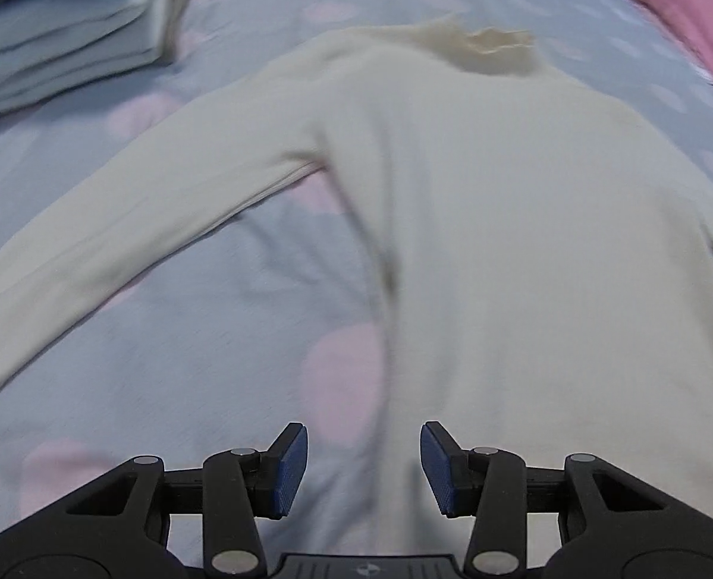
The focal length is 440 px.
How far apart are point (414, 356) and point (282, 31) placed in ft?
1.294

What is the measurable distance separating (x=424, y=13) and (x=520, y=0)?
25.1 cm

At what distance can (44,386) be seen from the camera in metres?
0.217

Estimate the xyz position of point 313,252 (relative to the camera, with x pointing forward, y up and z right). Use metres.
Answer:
(0.277, 0.023, -0.027)

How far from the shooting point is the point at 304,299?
26.1 centimetres

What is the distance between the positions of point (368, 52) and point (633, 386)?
36.9 centimetres

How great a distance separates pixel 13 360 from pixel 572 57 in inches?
27.35

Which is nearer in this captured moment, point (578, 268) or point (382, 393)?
point (382, 393)

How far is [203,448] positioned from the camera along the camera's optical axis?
8.38 inches

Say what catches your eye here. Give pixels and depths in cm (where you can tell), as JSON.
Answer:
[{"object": "cream long-sleeved sweater", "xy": [513, 227], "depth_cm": 29.8}, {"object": "pink pillow", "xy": [708, 19]}]

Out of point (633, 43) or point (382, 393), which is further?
point (633, 43)

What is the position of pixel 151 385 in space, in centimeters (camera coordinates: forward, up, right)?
(22.7, -5.2, -11.5)

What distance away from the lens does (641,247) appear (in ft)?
1.020

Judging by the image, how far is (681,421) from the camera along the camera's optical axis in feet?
0.774

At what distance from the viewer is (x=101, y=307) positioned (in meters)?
0.247

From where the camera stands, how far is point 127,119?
13.09 inches

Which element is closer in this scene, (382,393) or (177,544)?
(177,544)

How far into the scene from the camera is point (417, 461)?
0.701 feet
